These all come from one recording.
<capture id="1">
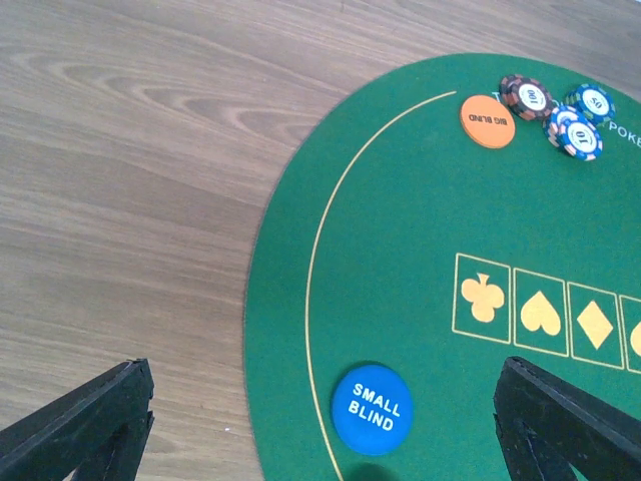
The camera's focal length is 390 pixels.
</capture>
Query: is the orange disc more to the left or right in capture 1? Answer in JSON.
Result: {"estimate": "right"}
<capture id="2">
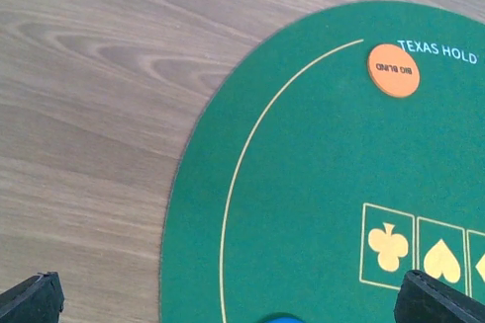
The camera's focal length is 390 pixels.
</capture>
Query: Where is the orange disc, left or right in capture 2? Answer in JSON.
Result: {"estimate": "right"}
